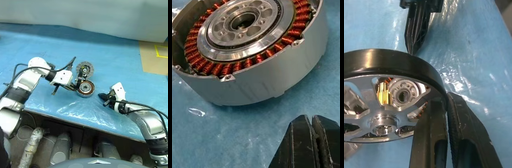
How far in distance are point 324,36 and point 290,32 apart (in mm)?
18

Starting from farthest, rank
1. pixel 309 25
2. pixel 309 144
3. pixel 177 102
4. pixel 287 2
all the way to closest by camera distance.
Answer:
pixel 177 102 > pixel 287 2 > pixel 309 25 > pixel 309 144

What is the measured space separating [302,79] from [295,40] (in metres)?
0.026

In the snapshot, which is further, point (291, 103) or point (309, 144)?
point (291, 103)

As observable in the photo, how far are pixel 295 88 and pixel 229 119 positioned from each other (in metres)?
0.040

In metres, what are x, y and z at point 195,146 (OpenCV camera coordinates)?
(-0.032, 0.034, 0.125)

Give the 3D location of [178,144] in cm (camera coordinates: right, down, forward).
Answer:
(-4.2, 3.4, 13.0)

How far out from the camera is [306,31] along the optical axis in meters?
0.106

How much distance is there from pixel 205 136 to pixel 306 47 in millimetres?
71

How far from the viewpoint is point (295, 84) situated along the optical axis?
0.130 m

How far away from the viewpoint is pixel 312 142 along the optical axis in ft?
0.229

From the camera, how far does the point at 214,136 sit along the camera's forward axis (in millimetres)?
125

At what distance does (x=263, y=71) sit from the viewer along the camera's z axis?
11.0 centimetres

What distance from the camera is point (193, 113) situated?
141 mm

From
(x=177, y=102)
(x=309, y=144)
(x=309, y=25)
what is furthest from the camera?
(x=177, y=102)

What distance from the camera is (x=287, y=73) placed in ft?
0.373

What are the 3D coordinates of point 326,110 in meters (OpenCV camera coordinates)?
(0.036, 0.014, 0.112)

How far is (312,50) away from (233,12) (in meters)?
0.059

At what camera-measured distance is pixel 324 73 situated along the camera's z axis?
0.127 m

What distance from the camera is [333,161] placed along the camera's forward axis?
61mm

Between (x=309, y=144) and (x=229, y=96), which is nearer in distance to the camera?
(x=309, y=144)

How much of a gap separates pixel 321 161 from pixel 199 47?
0.096m

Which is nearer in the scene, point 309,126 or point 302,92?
point 309,126
